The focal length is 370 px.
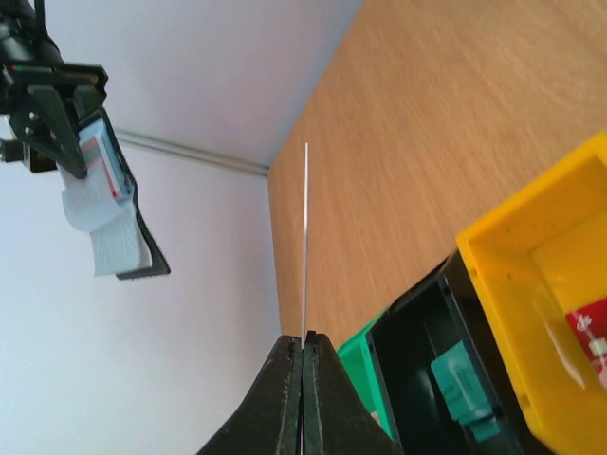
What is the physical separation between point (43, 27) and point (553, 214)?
1.539ft

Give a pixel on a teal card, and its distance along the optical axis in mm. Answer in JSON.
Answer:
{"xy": [462, 392], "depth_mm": 334}

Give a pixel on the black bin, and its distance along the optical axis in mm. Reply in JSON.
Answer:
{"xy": [408, 360], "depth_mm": 372}

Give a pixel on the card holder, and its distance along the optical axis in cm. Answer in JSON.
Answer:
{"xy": [115, 218], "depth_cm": 33.5}

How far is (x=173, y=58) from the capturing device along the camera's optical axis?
2.506 feet

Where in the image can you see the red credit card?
[303,238]

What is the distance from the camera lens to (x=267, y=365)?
2.91 inches

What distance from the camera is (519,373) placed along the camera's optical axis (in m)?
0.231

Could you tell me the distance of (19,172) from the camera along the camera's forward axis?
739 mm

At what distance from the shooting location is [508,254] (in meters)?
0.298

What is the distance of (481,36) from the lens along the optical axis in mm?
408

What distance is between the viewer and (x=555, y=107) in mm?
319

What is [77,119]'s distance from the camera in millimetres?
335

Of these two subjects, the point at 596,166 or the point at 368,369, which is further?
the point at 368,369

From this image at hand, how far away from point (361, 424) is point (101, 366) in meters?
0.686

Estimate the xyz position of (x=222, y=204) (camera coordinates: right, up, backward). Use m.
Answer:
(-0.195, 0.051, -0.930)

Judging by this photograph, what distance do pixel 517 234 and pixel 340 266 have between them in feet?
1.091

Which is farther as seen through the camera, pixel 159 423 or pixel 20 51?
pixel 159 423

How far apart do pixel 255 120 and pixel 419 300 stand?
26.33 inches

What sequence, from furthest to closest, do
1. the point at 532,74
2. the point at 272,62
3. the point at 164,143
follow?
the point at 164,143 > the point at 272,62 > the point at 532,74

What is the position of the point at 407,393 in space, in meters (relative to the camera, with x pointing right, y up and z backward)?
(0.100, -0.159, -0.346)
